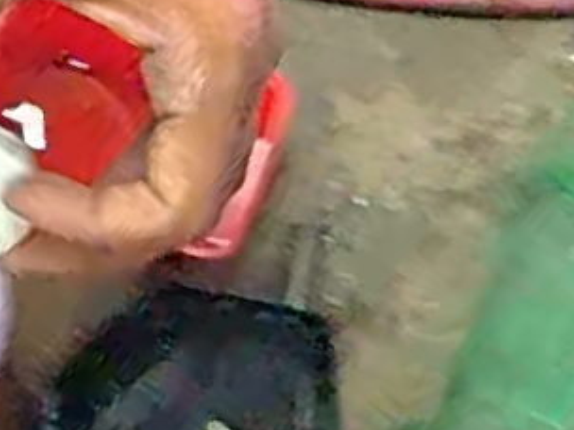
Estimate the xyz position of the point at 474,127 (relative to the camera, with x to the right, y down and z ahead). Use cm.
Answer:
(11.4, -5.4, 66.5)

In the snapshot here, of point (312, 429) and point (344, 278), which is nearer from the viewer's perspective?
point (312, 429)

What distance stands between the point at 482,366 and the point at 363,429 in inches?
2.90

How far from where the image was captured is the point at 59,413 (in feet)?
1.89

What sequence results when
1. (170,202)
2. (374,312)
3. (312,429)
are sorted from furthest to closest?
(374,312), (312,429), (170,202)

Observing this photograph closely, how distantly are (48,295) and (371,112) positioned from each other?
22.7 cm

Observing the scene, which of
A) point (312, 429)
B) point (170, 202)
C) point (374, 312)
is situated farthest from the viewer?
point (374, 312)

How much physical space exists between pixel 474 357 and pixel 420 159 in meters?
0.13

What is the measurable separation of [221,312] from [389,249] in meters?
0.12

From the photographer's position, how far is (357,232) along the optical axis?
2.097 feet

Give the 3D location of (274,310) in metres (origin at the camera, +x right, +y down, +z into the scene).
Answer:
(-0.007, 0.050, 0.568)

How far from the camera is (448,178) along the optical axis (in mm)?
653

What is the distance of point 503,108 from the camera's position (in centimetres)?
67.4

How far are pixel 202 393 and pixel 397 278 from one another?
0.14 m

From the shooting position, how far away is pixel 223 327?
0.57 m

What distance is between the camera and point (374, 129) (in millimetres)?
663

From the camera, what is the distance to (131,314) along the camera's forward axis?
577 millimetres

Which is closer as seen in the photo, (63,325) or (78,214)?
(78,214)

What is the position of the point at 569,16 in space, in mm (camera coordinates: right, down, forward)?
(180, -128, 701)

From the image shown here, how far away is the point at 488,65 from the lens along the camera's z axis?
0.68 meters

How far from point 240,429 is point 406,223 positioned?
6.34 inches

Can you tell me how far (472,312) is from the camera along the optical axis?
614mm
